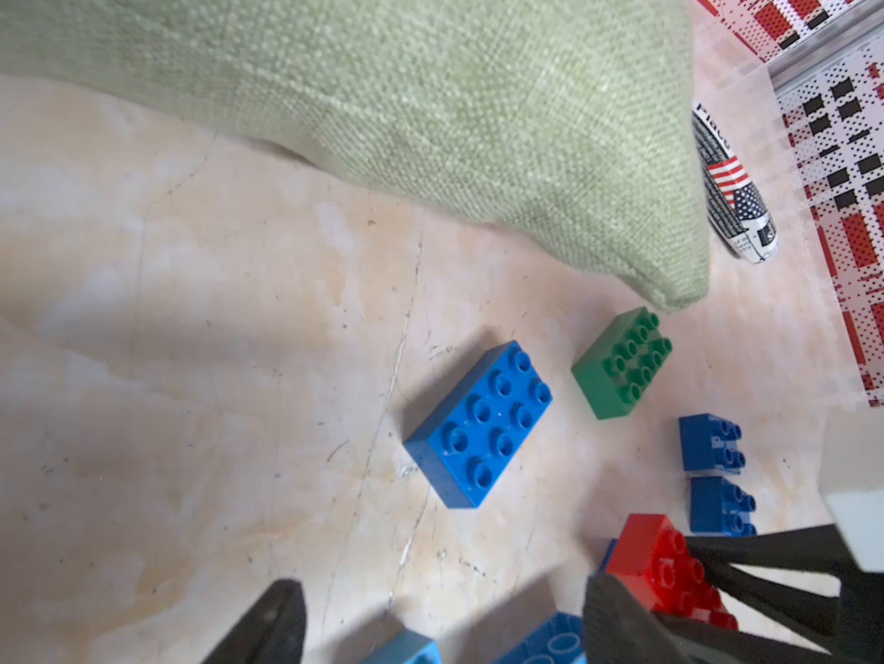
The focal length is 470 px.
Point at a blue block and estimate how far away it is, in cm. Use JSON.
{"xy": [465, 442], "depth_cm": 17.9}
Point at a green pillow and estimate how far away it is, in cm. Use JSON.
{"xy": [465, 62], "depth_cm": 10.5}
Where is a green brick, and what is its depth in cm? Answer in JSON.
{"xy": [614, 372], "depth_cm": 24.2}
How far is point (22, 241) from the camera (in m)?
0.132
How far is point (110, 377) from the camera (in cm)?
13.6
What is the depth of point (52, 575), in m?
0.119
